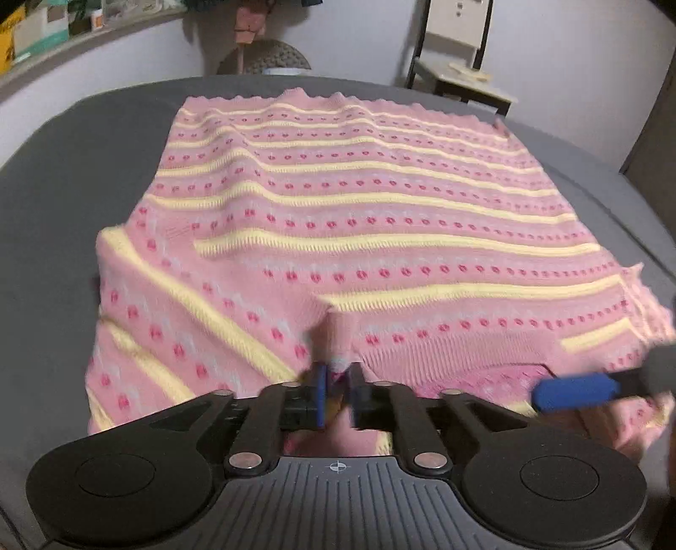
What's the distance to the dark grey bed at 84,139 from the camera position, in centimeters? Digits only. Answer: 26.2
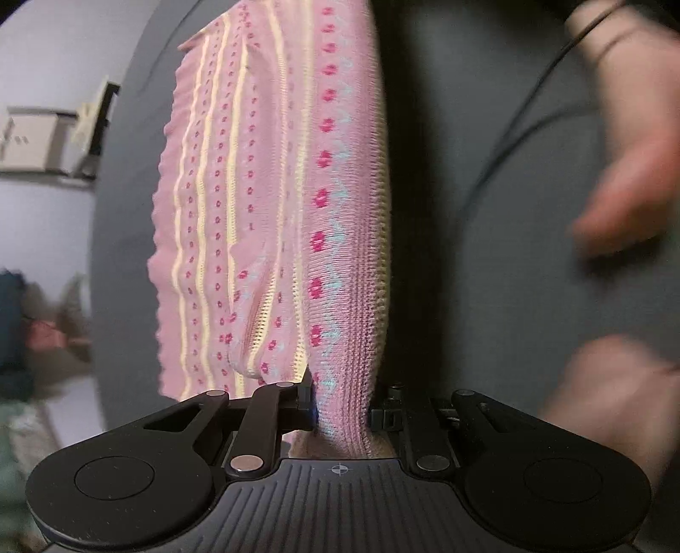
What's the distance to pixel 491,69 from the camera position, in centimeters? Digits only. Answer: 15.6
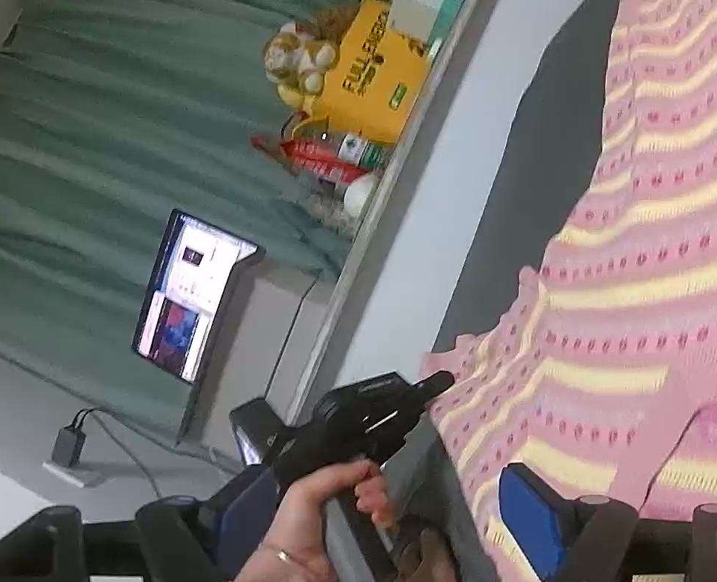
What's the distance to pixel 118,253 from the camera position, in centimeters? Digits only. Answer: 146.1
